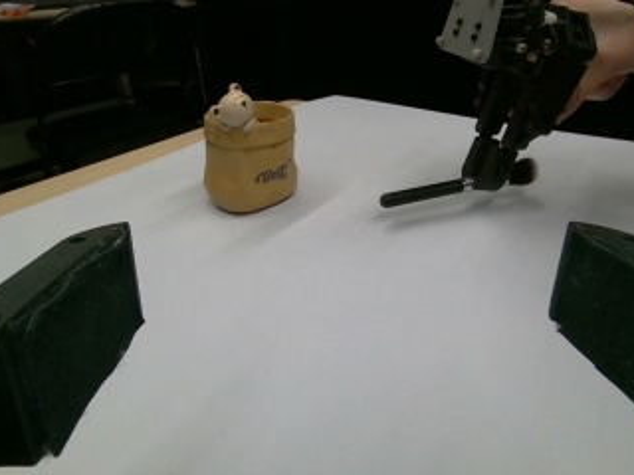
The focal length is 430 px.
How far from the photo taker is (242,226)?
0.36m

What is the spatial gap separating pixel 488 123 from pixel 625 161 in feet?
0.76

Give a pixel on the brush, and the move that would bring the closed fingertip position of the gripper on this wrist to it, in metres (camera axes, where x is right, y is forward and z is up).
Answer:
(421, 190), offset (0.076, 0.243, 0.040)

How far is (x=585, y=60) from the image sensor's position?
0.956 ft

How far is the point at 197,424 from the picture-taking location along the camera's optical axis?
7.97 inches

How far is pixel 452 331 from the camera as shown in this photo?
0.25m

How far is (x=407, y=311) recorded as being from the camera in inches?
10.55

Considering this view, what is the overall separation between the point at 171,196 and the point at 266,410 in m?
0.26

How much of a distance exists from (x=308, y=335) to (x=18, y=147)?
1.81m

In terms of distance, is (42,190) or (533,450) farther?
(42,190)

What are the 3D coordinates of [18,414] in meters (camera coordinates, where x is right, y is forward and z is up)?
(-0.042, 0.060, -0.025)

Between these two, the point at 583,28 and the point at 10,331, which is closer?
the point at 10,331

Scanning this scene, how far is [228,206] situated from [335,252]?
107 mm

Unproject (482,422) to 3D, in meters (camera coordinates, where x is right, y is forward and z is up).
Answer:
(0.078, 0.202, -0.088)

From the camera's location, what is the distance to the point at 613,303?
79 millimetres

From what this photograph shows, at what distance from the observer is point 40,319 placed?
6.3cm

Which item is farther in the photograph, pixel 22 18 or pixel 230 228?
pixel 22 18

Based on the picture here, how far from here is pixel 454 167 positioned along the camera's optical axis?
18.13 inches
